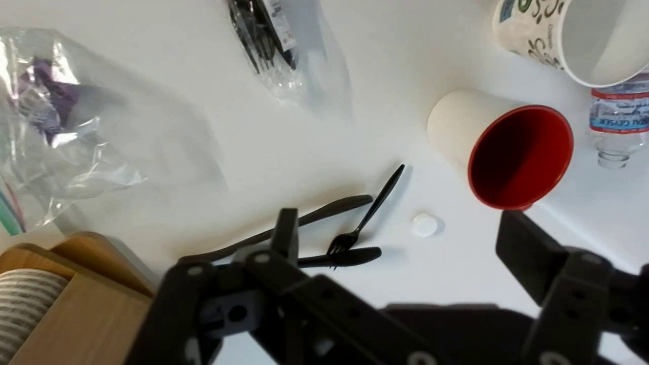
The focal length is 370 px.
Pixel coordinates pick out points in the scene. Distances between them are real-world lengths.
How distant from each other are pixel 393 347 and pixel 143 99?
339mm

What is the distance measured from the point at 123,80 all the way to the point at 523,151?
1.189ft

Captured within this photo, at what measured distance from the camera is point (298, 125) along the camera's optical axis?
36.8cm

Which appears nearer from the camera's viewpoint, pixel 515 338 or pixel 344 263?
pixel 515 338

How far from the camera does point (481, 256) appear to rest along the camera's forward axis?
1.532 feet

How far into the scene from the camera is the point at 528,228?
0.139 meters

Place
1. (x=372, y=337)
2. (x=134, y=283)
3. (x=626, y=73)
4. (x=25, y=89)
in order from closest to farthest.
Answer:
(x=372, y=337) → (x=626, y=73) → (x=25, y=89) → (x=134, y=283)

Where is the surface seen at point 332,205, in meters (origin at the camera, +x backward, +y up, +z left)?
(-0.400, -0.022, -0.007)

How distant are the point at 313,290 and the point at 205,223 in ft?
1.090

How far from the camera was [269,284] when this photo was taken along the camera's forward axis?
10.3cm

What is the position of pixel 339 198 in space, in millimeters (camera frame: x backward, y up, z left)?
(-408, -15, -15)

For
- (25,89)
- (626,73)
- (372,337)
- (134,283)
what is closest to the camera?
(372,337)

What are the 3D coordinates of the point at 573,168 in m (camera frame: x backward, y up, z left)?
(-0.421, 0.019, -0.279)

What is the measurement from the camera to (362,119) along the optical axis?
1.224 feet

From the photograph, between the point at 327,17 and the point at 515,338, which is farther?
the point at 327,17

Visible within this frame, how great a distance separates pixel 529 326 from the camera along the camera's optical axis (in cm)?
8.9

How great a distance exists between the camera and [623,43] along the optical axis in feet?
0.949

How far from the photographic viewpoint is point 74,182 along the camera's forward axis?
35.9cm

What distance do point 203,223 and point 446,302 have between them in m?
0.329

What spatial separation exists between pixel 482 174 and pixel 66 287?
0.403 m

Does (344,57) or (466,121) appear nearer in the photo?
(466,121)

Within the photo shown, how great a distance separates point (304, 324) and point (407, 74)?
0.314m

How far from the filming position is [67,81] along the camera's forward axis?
0.321m
